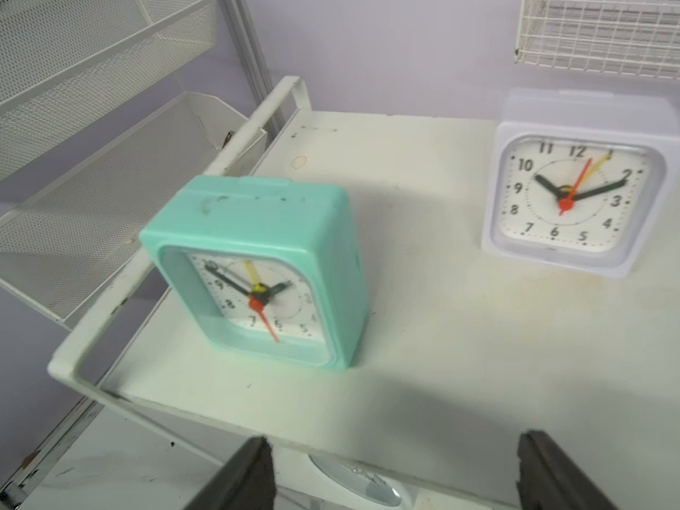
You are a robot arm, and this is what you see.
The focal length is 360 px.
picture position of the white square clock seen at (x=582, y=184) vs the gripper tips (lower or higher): Higher.
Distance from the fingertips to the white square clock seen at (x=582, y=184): 4 inches.
